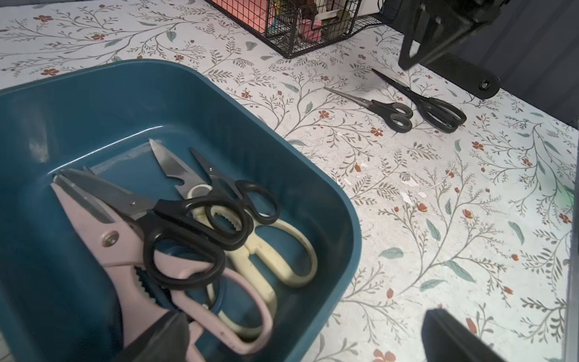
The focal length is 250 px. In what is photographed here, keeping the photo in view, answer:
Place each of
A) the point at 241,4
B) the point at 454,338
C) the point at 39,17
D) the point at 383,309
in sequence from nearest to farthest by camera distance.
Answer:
the point at 454,338, the point at 383,309, the point at 39,17, the point at 241,4

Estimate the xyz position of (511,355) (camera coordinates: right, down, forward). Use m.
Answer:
(0.176, 0.129, 0.187)

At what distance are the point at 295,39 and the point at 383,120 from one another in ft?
0.630

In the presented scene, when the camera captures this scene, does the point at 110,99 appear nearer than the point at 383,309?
No

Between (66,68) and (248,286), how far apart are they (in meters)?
0.332

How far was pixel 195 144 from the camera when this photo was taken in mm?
262

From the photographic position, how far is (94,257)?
17.2 cm

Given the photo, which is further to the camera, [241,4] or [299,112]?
[241,4]

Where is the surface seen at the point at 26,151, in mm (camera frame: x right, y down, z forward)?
(-195, -21, 196)

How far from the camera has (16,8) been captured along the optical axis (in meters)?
0.356

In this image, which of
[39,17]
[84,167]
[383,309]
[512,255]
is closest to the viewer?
[383,309]

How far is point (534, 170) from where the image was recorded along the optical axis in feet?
1.116

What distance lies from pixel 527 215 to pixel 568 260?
0.054 meters

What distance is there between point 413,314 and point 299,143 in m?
0.194

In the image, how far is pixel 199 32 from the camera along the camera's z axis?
0.410 m

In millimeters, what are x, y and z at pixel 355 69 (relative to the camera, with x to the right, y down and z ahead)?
(117, -184, 431)

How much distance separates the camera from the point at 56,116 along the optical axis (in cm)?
20.3

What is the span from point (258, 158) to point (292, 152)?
1.69 inches

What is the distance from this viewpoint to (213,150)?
10.09 inches

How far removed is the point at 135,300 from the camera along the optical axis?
0.154m

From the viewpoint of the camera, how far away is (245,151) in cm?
22.8

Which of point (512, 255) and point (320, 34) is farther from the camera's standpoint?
point (320, 34)

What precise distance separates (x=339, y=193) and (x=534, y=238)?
0.262 metres
